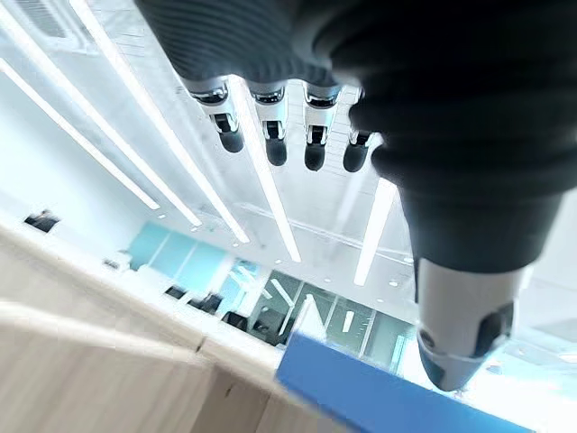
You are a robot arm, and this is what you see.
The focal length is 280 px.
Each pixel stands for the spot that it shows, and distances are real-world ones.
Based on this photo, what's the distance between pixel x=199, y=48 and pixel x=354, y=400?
20.7 cm
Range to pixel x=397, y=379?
18.3 cm
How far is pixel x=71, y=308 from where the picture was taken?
31.3 cm
